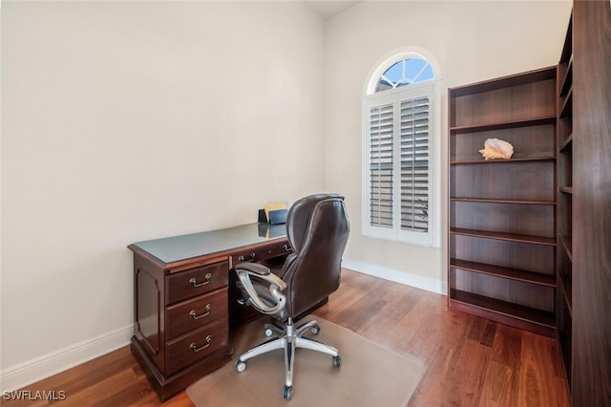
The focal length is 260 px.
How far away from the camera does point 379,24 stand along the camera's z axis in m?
3.01

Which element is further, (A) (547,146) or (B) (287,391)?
(A) (547,146)

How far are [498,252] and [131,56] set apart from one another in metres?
3.36

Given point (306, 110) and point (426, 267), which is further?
point (306, 110)

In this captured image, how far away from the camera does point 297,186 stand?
10.5ft

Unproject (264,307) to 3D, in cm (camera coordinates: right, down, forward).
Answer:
(-23, 59, 145)

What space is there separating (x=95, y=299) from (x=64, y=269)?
0.91ft

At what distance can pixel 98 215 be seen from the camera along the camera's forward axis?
1.71 meters

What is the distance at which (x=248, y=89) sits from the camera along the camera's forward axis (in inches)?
102

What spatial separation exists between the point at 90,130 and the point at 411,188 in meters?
2.81

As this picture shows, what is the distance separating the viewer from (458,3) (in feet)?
8.02

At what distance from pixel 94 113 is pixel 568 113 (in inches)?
125

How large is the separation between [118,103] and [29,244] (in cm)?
102

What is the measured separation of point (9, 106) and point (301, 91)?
2569 mm

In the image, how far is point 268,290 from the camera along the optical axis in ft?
4.94

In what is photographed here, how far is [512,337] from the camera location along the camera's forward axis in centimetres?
190

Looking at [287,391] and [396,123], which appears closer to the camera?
[287,391]

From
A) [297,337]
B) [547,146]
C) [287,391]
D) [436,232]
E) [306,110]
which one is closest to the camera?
[287,391]

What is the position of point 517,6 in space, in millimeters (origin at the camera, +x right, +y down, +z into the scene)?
(1787, -1658, 2156)

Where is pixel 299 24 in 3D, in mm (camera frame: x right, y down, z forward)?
(-76, -2199, 3148)

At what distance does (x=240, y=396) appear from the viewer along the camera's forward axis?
1.41 metres

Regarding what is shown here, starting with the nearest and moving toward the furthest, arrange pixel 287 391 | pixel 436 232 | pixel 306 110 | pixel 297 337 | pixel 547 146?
1. pixel 287 391
2. pixel 297 337
3. pixel 547 146
4. pixel 436 232
5. pixel 306 110

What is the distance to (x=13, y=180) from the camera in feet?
4.68
